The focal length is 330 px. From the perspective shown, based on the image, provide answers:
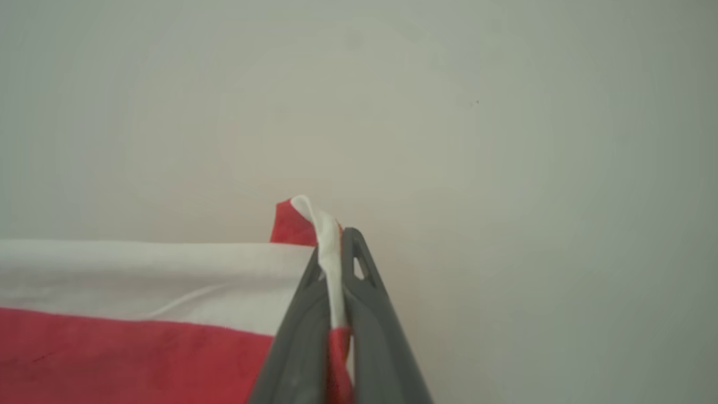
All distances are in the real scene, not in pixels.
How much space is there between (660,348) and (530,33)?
0.225m

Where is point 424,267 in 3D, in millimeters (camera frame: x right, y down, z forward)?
(44, 44, 215)

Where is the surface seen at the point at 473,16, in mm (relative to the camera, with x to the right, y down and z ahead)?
(72, -116, 212)

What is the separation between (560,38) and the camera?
206mm

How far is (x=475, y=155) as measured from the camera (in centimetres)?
21.4

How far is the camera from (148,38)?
0.765 feet

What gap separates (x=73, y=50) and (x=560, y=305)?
0.394 meters

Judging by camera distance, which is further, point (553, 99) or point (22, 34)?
point (22, 34)

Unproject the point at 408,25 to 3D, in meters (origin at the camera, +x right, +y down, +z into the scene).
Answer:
(0.031, -0.113, 0.217)

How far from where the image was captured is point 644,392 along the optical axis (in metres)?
0.205

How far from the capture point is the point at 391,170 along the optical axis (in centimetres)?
21.7

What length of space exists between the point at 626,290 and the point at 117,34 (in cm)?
39.7

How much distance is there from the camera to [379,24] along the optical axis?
0.219 m

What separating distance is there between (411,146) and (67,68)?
0.861ft

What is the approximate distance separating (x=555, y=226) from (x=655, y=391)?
0.449 feet

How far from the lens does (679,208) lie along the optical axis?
0.206m

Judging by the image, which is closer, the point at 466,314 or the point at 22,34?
the point at 466,314

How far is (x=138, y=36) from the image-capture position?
0.234 metres

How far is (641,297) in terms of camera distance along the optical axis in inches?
8.17

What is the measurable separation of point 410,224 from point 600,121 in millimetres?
134
